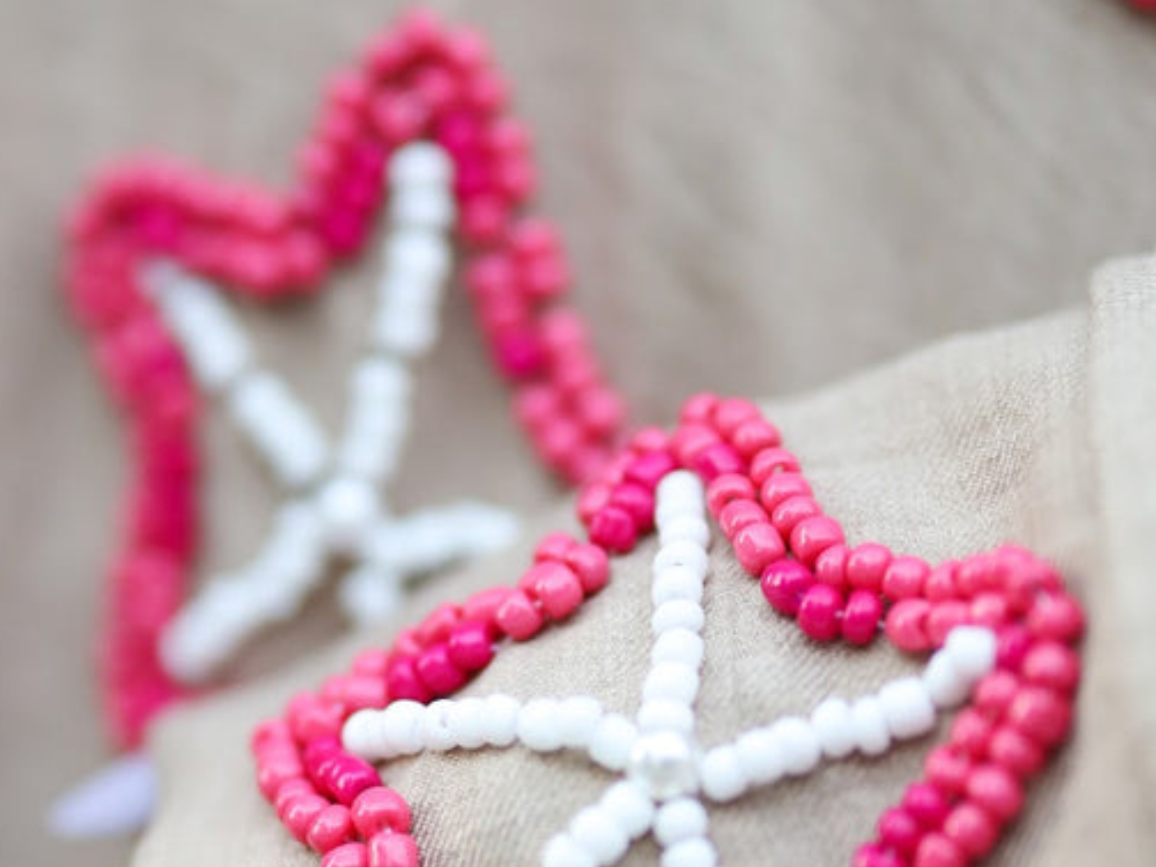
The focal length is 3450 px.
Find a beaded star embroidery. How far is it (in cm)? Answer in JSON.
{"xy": [667, 799], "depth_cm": 29.9}
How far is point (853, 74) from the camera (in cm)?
35.6
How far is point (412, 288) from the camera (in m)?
0.371
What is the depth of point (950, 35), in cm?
35.3
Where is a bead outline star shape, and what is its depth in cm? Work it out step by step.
Pixel: (290, 247)
Edges: (104, 822), (492, 60)
Size in pixels = √((492 − 104)² + (822 − 60)²) = 855 px
Real size ≈ 9.3 cm
Distance = focal length × real size ÷ size in pixels = 3450 × 9.3 ÷ 855 = 37.5 cm
